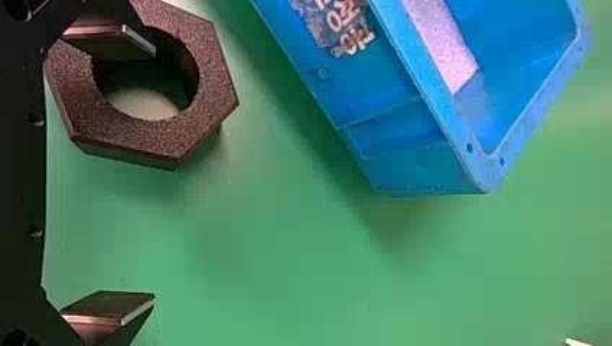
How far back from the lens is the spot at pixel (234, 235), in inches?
8.8 in
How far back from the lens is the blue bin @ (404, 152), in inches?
8.8 in
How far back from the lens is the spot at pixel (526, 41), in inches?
12.4 in
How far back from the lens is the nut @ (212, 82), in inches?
6.9 in
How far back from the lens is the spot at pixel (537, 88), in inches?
9.8 in
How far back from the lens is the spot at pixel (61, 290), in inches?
6.8 in
